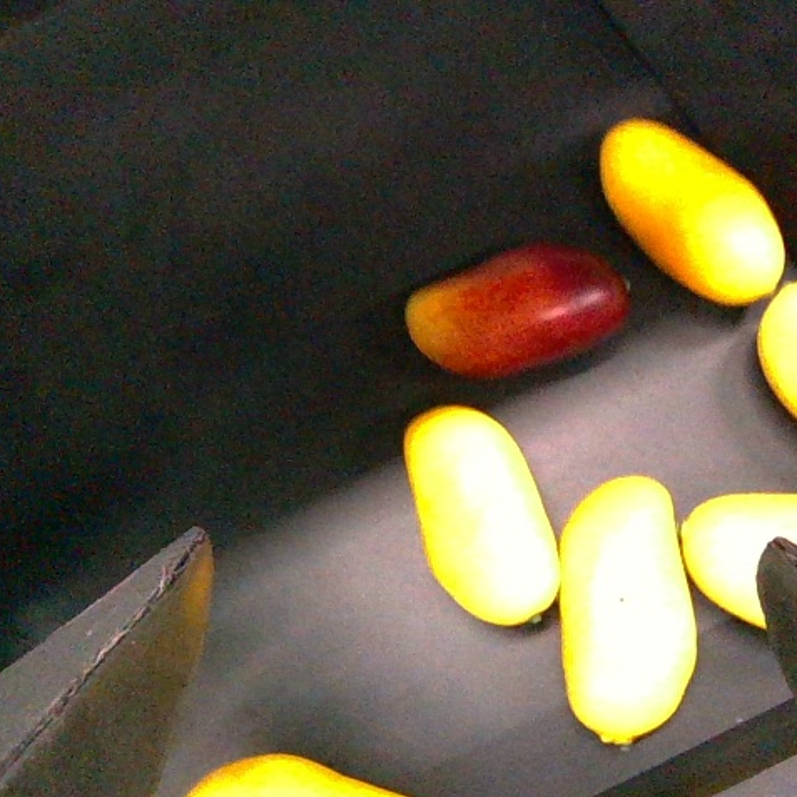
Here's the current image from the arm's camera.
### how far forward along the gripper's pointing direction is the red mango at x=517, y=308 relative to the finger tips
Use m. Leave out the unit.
0.255

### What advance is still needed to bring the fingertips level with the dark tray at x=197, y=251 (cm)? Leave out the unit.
36.4

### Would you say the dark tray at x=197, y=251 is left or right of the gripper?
left

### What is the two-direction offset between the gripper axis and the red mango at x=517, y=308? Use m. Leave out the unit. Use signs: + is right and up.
0.037, -0.060

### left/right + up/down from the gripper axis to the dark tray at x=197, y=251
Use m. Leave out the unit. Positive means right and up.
-0.166, -0.062

